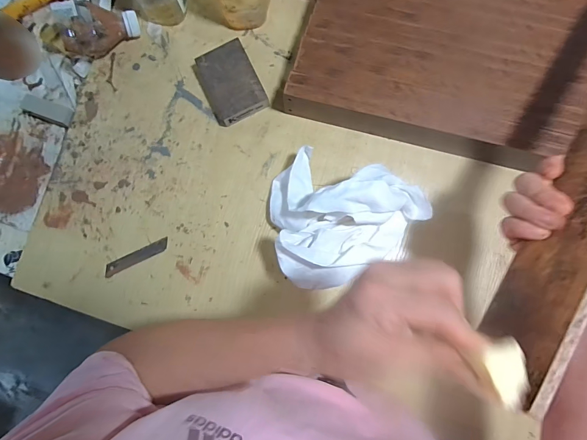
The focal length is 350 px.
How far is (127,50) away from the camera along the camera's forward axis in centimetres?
53.0

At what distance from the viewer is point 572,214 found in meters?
0.28

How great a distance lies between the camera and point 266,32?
526 mm

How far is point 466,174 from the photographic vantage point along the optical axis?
1.594 ft

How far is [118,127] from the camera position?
1.696 feet

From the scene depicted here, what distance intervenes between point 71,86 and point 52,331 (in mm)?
1275

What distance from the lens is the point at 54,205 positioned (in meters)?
0.51

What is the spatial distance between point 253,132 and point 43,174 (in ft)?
1.08

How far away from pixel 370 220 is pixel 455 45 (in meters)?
0.25

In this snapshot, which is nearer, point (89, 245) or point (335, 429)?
point (335, 429)

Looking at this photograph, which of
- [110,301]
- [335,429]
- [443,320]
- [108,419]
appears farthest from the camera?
[110,301]

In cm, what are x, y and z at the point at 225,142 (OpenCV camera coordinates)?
(-10.0, -11.2, 51.1)

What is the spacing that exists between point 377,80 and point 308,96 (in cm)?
8.9

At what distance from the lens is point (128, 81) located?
1.727 feet

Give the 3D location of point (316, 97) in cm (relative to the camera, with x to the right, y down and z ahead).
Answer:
(2.8, -15.5, 45.2)

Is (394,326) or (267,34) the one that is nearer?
(394,326)

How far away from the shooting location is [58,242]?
0.51 m

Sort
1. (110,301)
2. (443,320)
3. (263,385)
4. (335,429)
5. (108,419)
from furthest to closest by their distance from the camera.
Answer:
(110,301), (263,385), (335,429), (108,419), (443,320)

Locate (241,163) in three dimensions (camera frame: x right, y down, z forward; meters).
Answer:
(-0.075, -0.081, 0.508)

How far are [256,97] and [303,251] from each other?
9.08 inches

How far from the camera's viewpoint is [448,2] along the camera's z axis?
0.46 m

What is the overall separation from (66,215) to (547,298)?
0.58m

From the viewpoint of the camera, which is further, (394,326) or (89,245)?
(89,245)
